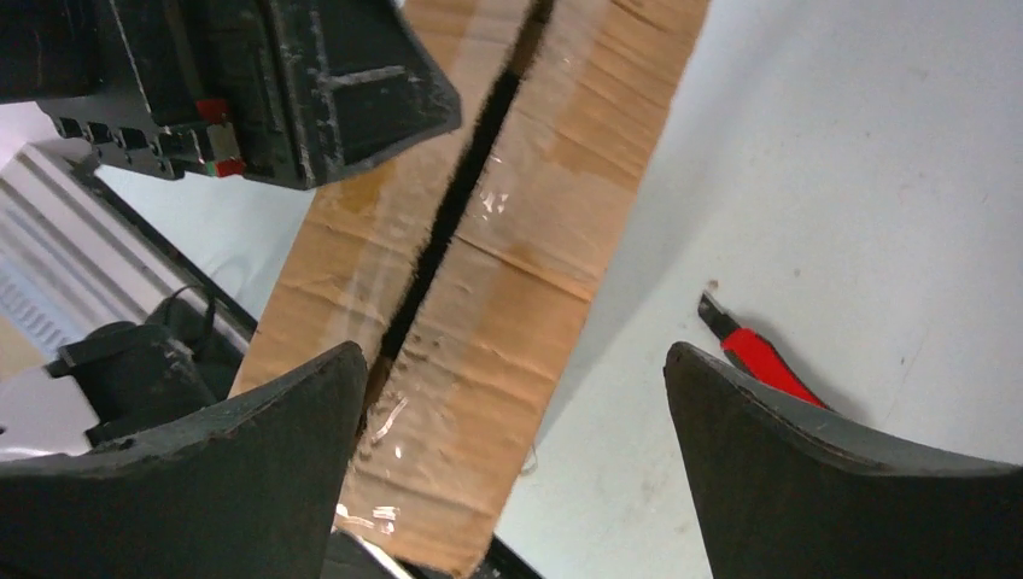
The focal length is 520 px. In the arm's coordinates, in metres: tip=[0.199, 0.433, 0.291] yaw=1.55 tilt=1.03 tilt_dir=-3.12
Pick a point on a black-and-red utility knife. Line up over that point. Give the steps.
Black-and-red utility knife: at (750, 352)
Spot straight below the gripper: (527, 356)
Gap right in the image ≈ 0.163 m
Gap up in the image ≈ 0.005 m
Image right, in the arm's axes = (cos(yaw), sin(yaw)) = (cos(1.55), sin(1.55)) = (0.021, 1.000)
Image up, in the arm's axes = (-sin(yaw), cos(yaw)) = (-1.000, 0.021)
Move = gap right × image right + gap up × image up = 0.163 × (0.021, 1.000) + 0.005 × (-1.000, 0.021) = (-0.002, 0.163) m
Target = tip + move = (0.199, 0.433) + (-0.002, 0.163) = (0.197, 0.596) m
Distance to move = √((-0.002)² + 0.163²) = 0.163 m
Lined up to begin with (within 0.02 m)? 0.163 ≥ 0.02, so no
